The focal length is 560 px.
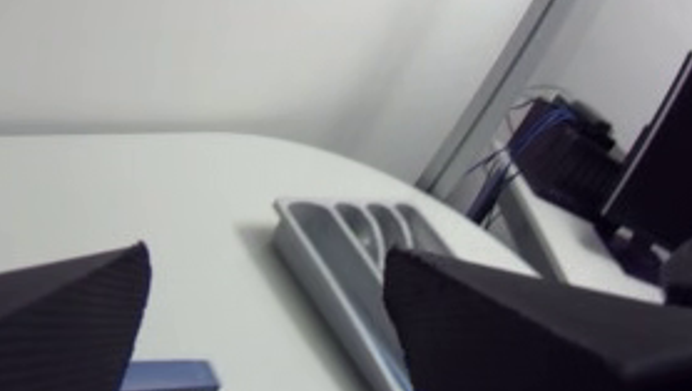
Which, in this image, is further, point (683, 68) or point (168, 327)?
point (683, 68)

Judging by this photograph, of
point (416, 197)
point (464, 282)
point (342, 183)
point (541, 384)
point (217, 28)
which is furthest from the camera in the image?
point (416, 197)

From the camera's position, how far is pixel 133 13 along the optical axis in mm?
640

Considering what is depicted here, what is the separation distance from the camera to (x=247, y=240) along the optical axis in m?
0.708

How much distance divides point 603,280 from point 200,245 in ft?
3.247

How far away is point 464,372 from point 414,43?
1.129 metres

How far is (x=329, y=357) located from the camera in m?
0.616

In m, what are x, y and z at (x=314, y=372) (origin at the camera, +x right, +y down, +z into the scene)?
(-0.029, 0.190, 0.585)

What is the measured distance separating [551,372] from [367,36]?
39.81 inches

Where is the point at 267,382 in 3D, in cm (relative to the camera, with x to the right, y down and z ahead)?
(-7.3, 18.8, 53.9)

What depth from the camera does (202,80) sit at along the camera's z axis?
80.6cm

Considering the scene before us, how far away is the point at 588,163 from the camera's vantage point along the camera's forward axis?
1.415 meters

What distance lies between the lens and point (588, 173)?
56.37 inches

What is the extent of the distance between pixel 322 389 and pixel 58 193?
1.193 ft

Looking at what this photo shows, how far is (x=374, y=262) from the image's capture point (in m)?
0.773

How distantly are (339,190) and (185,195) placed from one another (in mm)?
303

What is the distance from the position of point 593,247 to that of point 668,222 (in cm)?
21.4

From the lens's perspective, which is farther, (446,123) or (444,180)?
(446,123)

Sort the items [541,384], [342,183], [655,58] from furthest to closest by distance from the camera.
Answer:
[655,58]
[342,183]
[541,384]

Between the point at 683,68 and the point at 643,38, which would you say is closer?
the point at 683,68

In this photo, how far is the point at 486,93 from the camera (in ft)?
3.396

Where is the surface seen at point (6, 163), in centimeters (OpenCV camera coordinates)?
(-38.9, -2.8, 56.6)

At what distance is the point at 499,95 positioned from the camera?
3.371 feet
